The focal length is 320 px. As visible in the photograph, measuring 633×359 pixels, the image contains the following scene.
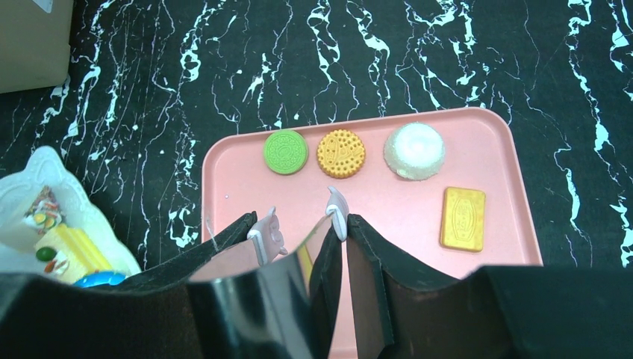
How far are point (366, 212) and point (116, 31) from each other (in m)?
0.388

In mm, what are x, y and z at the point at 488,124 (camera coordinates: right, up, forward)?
(170, 58, 319)

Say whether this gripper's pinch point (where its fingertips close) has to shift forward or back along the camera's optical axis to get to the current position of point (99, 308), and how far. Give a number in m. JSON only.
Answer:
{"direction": "back", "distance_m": 0.105}

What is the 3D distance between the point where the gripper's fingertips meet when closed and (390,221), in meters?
0.179

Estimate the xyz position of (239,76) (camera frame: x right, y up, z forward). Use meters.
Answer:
(-0.089, 0.122, 0.371)

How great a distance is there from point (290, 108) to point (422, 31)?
17.1cm

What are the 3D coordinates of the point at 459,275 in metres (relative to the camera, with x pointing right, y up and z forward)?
(0.129, -0.084, 0.291)

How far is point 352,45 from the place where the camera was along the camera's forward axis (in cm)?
36.3

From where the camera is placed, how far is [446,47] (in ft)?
1.145

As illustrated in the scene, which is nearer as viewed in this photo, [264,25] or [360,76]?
[360,76]

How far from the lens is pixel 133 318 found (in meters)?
0.049

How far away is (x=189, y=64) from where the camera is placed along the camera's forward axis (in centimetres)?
38.3

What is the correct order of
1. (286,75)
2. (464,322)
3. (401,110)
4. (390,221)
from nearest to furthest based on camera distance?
(464,322) → (390,221) → (401,110) → (286,75)

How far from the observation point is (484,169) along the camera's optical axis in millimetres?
310

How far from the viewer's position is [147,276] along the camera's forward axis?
78 millimetres

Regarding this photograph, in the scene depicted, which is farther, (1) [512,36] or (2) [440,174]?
(1) [512,36]

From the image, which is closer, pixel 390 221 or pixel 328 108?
pixel 390 221

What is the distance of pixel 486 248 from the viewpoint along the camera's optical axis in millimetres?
293

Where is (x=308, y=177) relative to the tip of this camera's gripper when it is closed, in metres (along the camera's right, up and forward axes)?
(-0.001, 0.023, 0.179)

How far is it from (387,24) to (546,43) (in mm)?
167

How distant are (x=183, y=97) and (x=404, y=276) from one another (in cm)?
36.6

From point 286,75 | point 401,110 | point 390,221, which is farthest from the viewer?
point 286,75

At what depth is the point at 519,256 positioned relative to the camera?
0.288m

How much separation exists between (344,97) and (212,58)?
0.166 metres

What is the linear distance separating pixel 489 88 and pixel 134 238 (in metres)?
0.402

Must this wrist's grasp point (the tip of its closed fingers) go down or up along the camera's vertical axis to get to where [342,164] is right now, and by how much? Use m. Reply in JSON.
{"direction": "up", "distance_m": 0.035}

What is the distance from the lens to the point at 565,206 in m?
0.297
